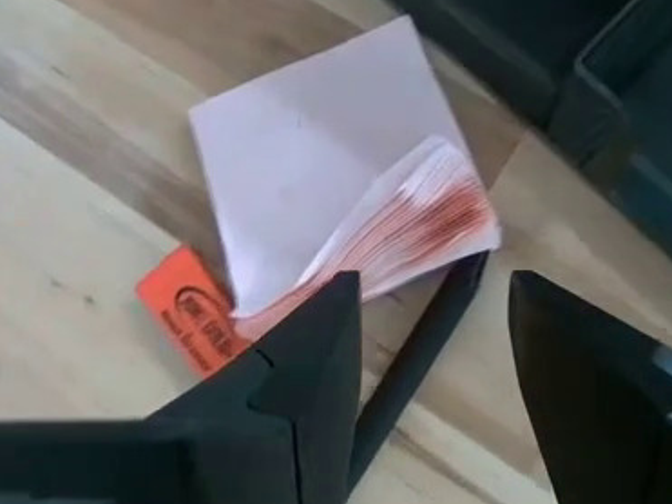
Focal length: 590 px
How far do the arm's fingertips sit from the black pen seen at 404,363 in centimeters? It may not be in the frame, in which case answer 'skip'.
=> 5.9 cm
